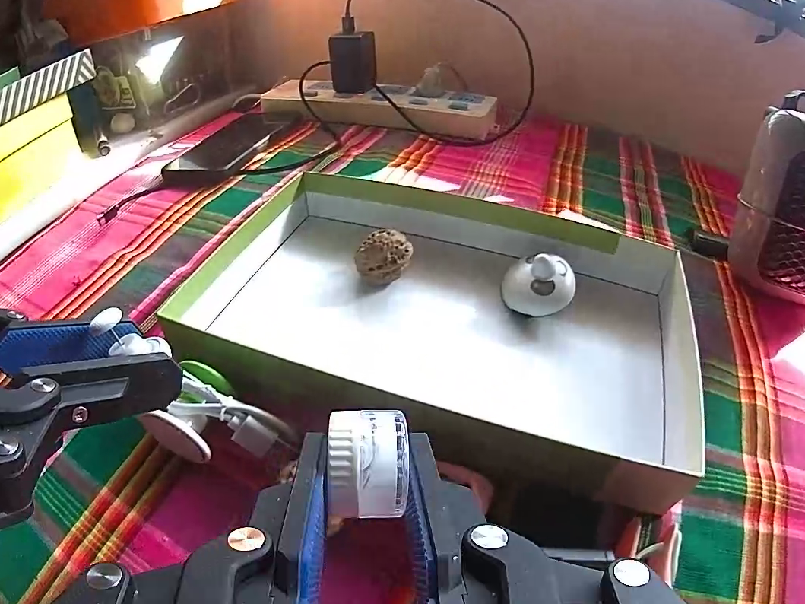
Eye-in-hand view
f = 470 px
Out of the tray and the small ribbed white cap, which is closer in?

The small ribbed white cap

The small ribbed white cap — how wide is it in reality?

1.9 centimetres

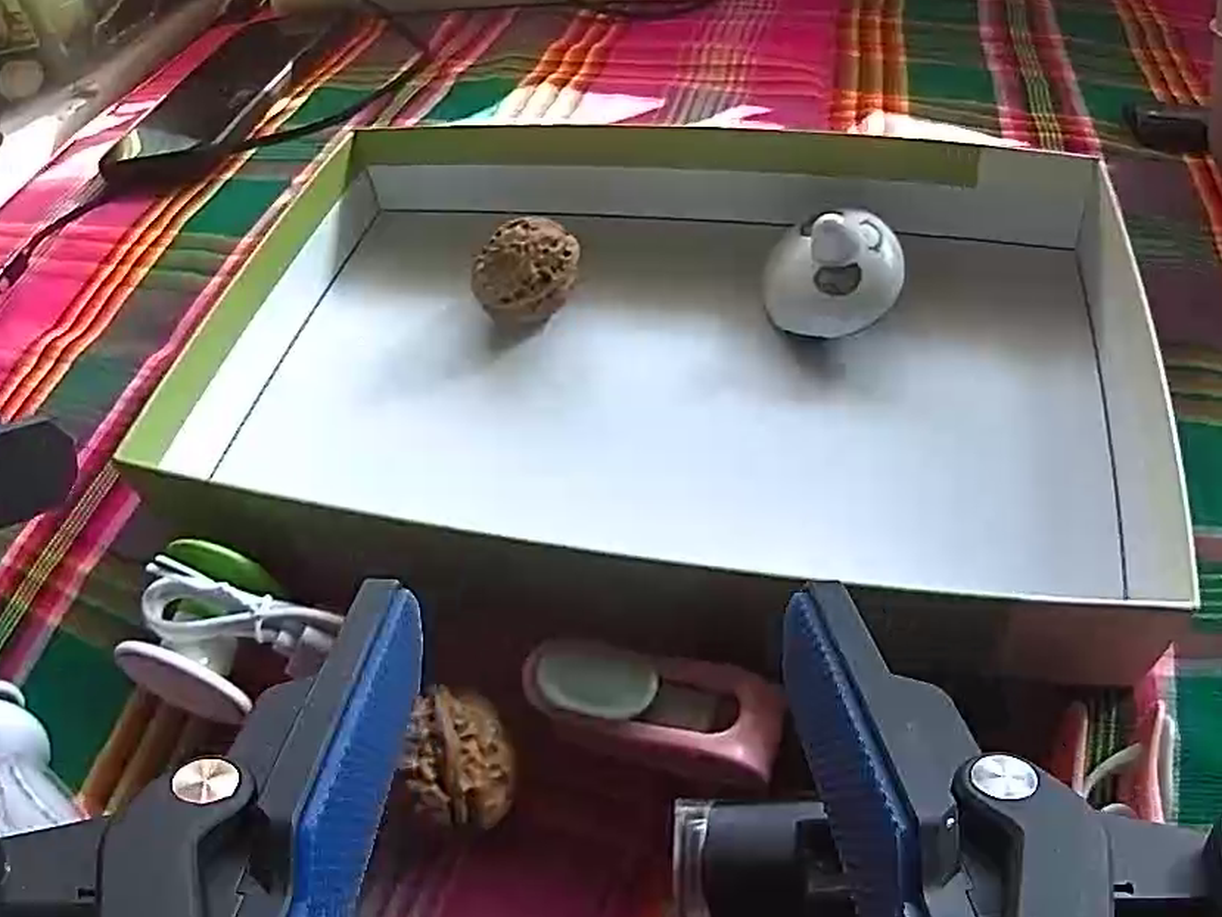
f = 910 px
Out of the white shallow box and the small white round toy, which is closer in?

The white shallow box

